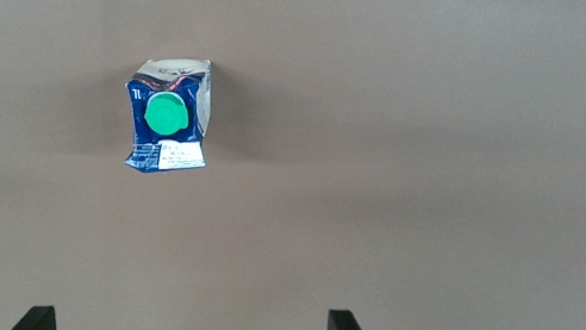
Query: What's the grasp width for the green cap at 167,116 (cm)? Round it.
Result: 3 cm
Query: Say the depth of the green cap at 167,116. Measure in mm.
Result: 367 mm
